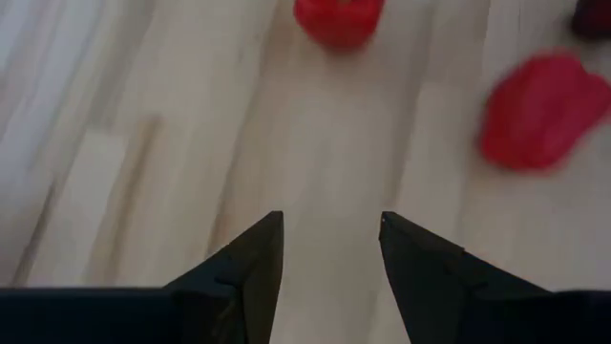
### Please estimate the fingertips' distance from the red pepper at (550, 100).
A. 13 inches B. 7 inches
B.

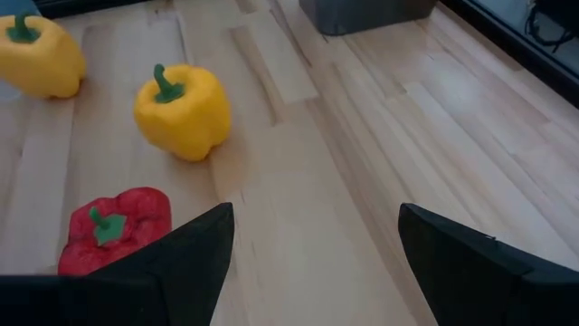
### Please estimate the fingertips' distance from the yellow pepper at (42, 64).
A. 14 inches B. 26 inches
A.

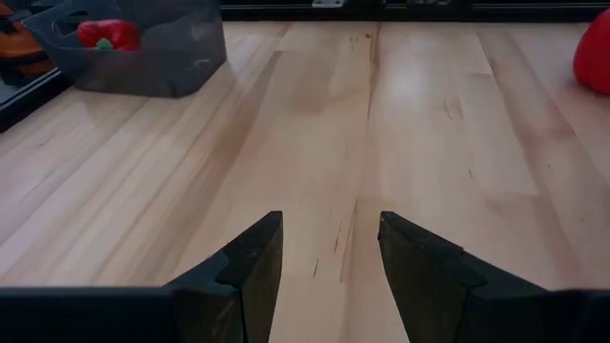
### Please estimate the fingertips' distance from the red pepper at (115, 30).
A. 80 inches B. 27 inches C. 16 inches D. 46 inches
C.

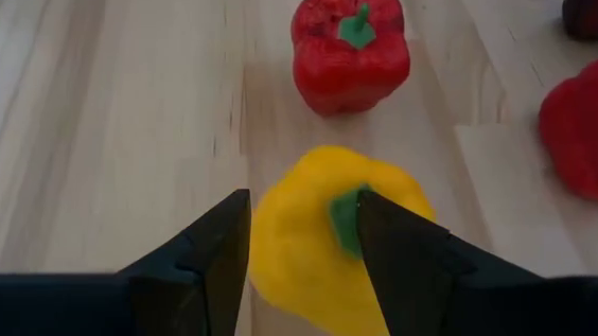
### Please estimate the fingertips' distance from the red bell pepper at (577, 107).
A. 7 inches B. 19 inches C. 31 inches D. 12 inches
A.

